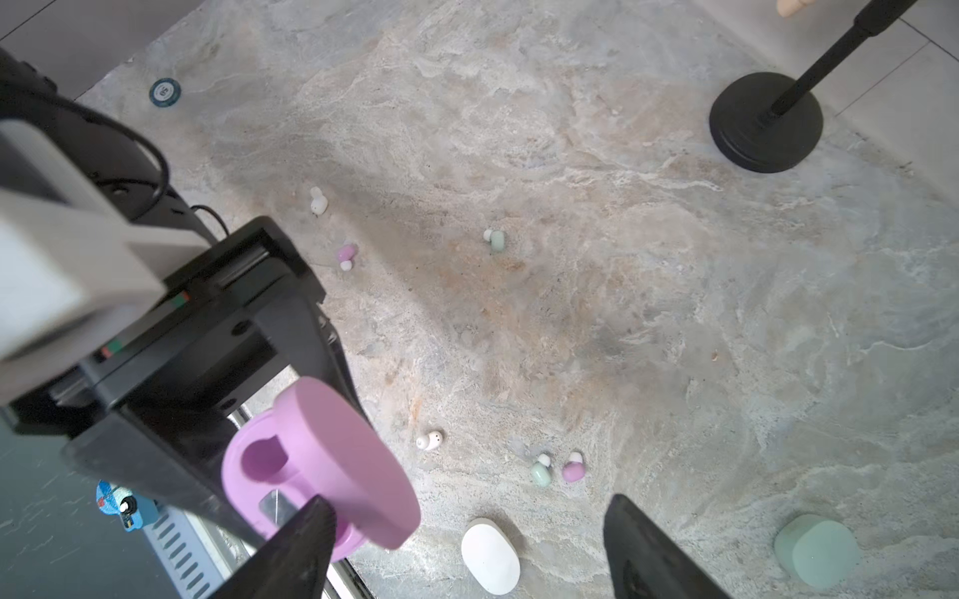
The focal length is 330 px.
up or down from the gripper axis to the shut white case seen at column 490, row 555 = down
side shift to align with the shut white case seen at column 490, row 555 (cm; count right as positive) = 2.9
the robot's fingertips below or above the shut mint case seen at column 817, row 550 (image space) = above
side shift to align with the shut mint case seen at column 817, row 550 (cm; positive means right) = 31.6
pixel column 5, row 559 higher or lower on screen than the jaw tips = lower
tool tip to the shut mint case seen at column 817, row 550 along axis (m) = 0.114
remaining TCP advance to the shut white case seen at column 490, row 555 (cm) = 12.1
